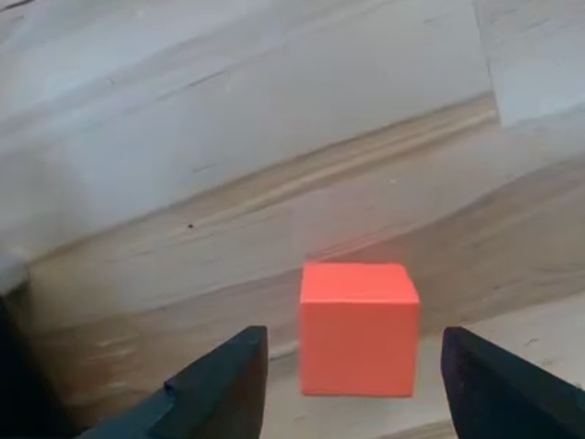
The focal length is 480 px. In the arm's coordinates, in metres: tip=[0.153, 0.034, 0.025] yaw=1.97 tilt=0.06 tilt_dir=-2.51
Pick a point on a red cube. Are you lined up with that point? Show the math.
Red cube: at (358, 327)
Where the gripper would land: (361, 334)
Error right in the picture ~ -0.001 m
Error up in the picture ~ 0.002 m
Picture right, in the arm's axes = (cos(yaw), sin(yaw)) = (cos(1.97), sin(1.97)) = (-0.389, 0.921)
Picture up, in the arm's axes = (-sin(yaw), cos(yaw)) = (-0.921, -0.389)
Move = error right * picture right + error up * picture up = -0.001 * (-0.389, 0.921) + 0.002 * (-0.921, -0.389) = (-0.001, -0.002) m
New position = tip + move = (0.153, 0.034) + (-0.001, -0.002) = (0.152, 0.032) m
Distance to move = sqrt((-0.001)**2 + (-0.002)**2) = 0.002 m
Lined up (within 0.02 m)? 0.002 < 0.02, so yes
